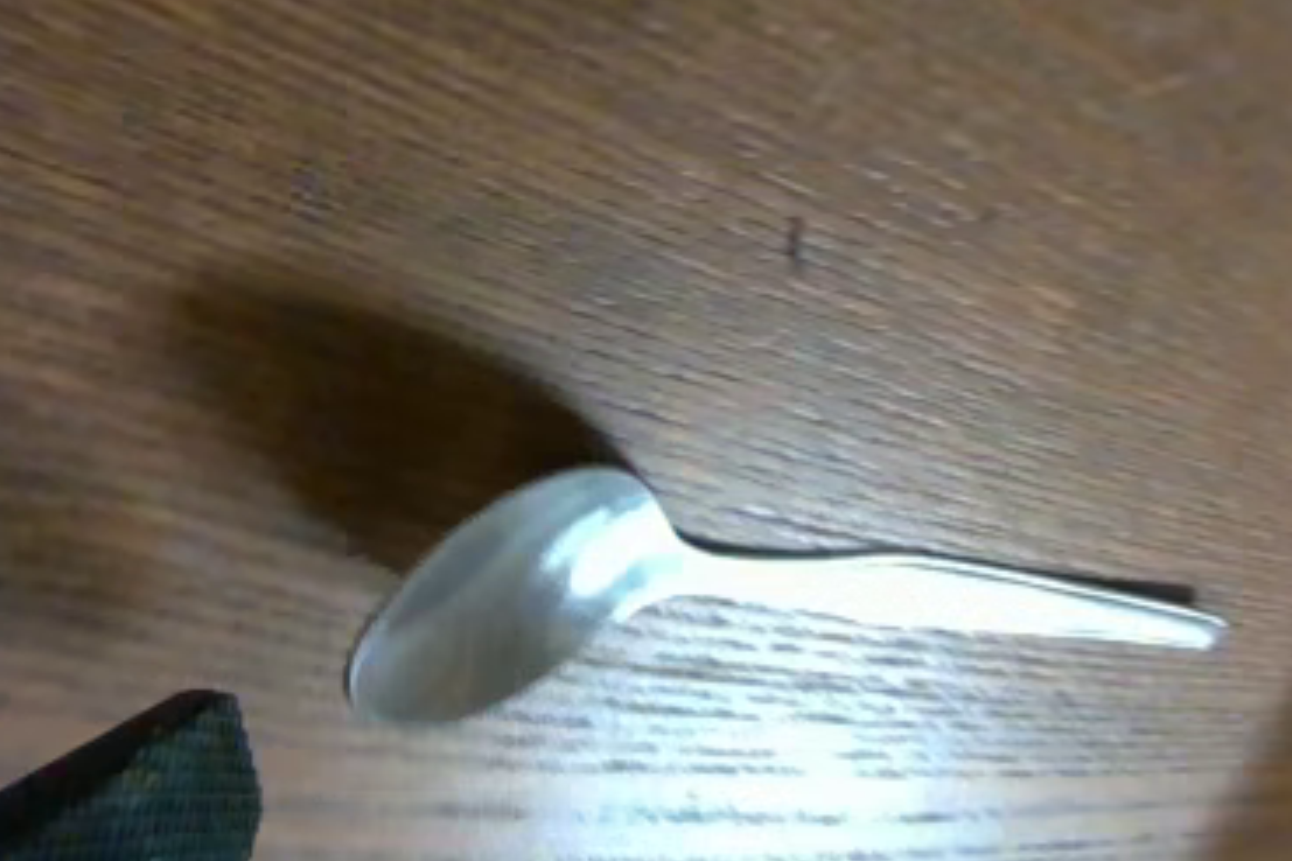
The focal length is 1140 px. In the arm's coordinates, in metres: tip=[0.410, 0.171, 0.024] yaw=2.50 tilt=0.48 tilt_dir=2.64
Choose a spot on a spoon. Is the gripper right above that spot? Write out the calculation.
Spoon: pixel (565, 558)
Going straight down, the gripper lands at: (657, 566)
Gap right in the image ≈ -0.011 m
Gap up in the image ≈ 0.008 m
Image right, in the arm's axes = (cos(yaw), sin(yaw)) = (cos(2.50), sin(2.50)) = (-0.801, 0.598)
Image up, in the arm's axes = (-sin(yaw), cos(yaw)) = (-0.598, -0.801)
Move = gap right × image right + gap up × image up = -0.011 × (-0.801, 0.598) + 0.008 × (-0.598, -0.801) = (0.004, -0.013) m
Target = tip + move = (0.410, 0.171) + (0.004, -0.013) = (0.414, 0.158) m
Distance to move = √(0.004² + (-0.013)²) = 0.014 m
Lined up (within 0.02 m)? 0.014 < 0.02, so yes
